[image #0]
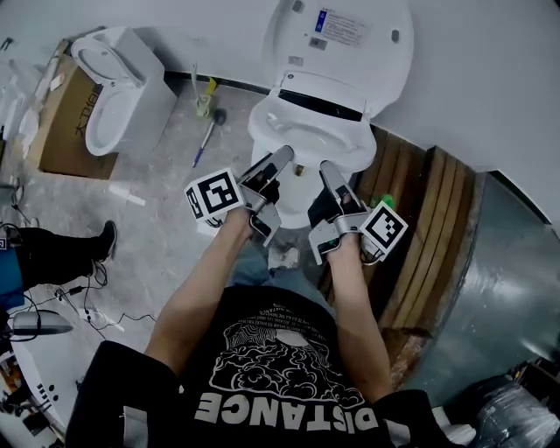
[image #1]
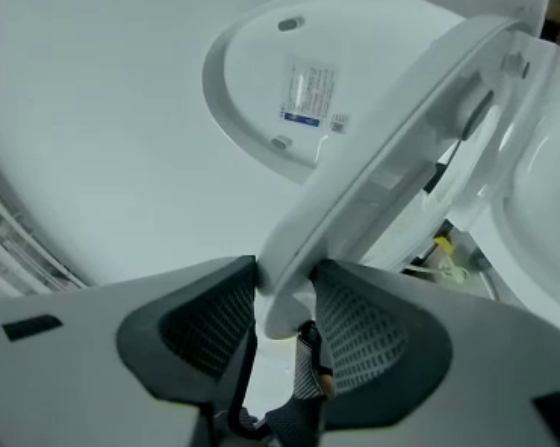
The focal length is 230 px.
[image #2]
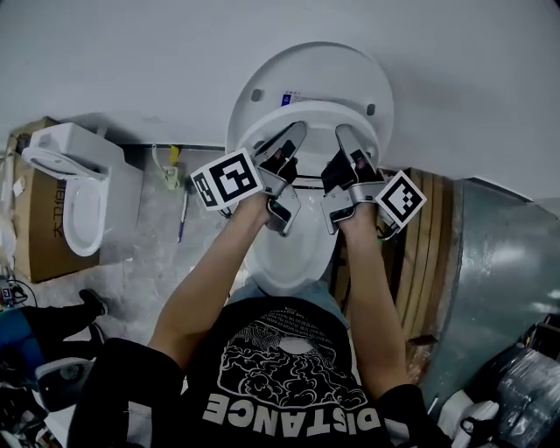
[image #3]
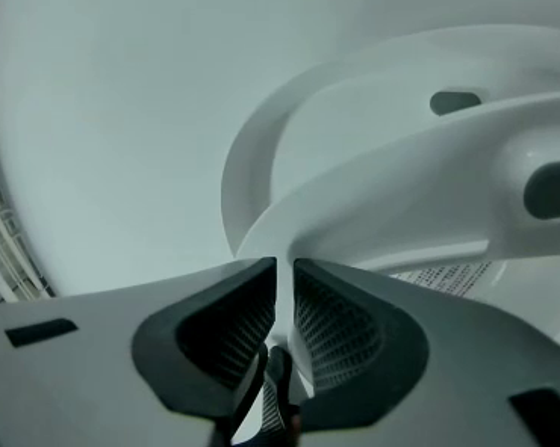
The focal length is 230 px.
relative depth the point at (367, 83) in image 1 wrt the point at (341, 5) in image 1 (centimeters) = 12
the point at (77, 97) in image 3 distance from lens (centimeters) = 30
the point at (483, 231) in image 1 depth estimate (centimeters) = 35
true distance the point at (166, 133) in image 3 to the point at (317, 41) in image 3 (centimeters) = 22
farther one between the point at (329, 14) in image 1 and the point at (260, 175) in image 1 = point at (260, 175) in image 1
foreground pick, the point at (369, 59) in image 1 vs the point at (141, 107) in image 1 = point at (369, 59) in image 1
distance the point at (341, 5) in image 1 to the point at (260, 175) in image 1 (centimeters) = 47
